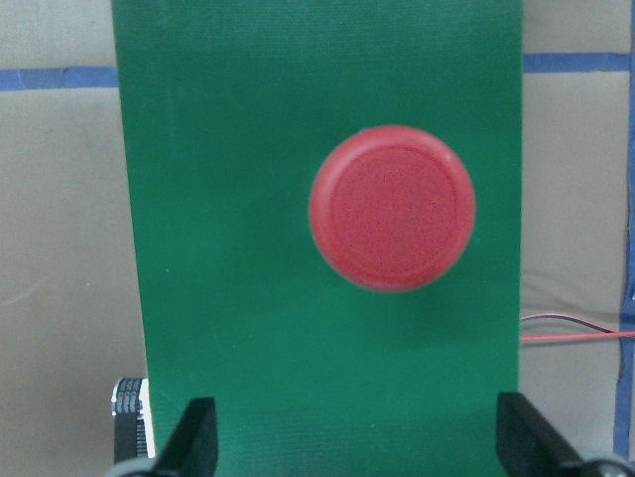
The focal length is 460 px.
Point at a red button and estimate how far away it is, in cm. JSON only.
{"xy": [393, 208], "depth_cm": 15.8}
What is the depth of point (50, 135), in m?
0.238
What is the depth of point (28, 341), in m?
0.252
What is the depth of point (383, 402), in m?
0.189
